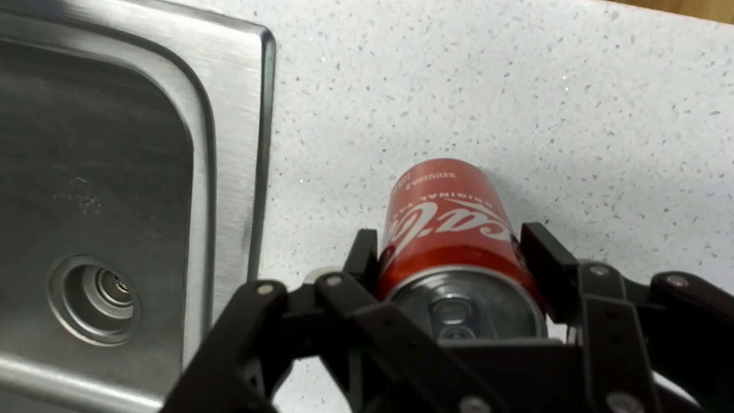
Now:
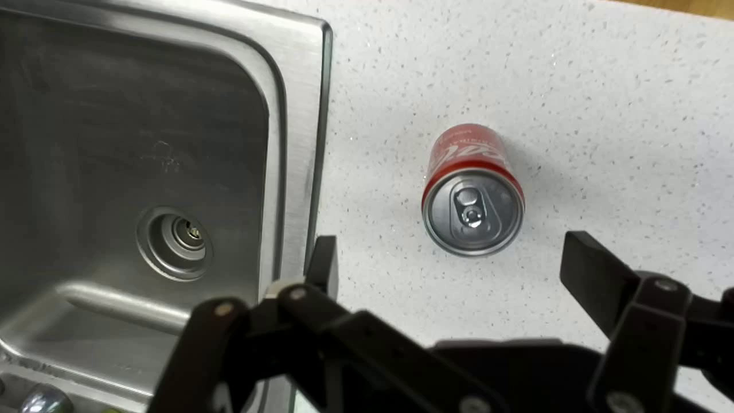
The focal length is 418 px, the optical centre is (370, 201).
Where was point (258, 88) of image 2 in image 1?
[180, 114]
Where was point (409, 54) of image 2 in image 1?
[377, 73]
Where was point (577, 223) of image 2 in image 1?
hidden
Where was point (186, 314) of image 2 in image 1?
[107, 389]
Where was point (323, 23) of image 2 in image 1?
[263, 30]
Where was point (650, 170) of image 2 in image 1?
[689, 227]
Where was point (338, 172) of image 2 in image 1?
[285, 225]
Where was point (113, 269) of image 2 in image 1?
[19, 332]
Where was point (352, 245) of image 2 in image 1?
hidden
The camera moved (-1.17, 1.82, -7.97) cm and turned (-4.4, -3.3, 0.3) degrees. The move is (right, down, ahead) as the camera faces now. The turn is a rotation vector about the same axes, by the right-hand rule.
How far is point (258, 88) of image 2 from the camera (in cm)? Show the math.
In image 1: (180, 114)
Lens distortion: small
Corrected for the turn = (180, 114) rotated by (4.4, 3.3, -0.3) degrees = (205, 83)
Disparity in x = 205 − 258 = -53 px
Pixels from centre = 205 − 370 = -165 px
Depth = (focal length × move right − pixels from centre × move ahead) / disparity = (418 × (-1.17) − (-165) × (-7.97)) / (-53) = (-489.06 − 1315.05) / (-53) = -1804.11 / (-53) = 34.0 cm
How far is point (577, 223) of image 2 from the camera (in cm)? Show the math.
In image 1: hidden, so can't triangulate
Estimated depth ≈ 32.6 cm
